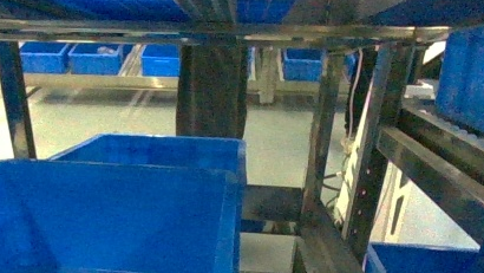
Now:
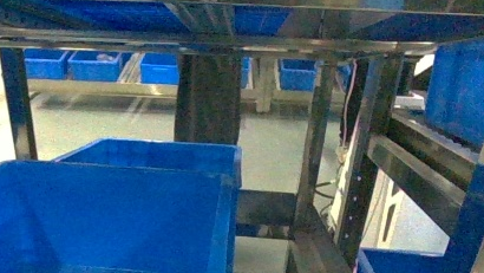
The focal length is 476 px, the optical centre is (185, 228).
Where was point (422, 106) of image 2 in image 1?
[431, 96]
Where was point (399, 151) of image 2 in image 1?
[410, 143]
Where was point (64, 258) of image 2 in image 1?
[63, 260]
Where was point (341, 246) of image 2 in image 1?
[350, 241]
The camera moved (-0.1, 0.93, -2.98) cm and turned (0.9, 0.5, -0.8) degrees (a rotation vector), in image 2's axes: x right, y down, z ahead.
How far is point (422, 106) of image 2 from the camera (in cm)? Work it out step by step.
In image 1: (431, 96)
Lens distortion: small
Corrected for the turn = (431, 96) rotated by (-0.9, -0.5, 0.8) degrees = (427, 108)
Shift in x = 427 - 422 = 5 px, too small to triangulate
Estimated depth ≈ 109.9 cm
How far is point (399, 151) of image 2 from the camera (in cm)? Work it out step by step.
In image 1: (410, 143)
Lens distortion: small
Corrected for the turn = (410, 143) rotated by (-0.9, -0.5, 0.8) degrees = (405, 154)
Shift in x = 405 - 399 = 6 px, too small to triangulate
Estimated depth ≈ 84.2 cm
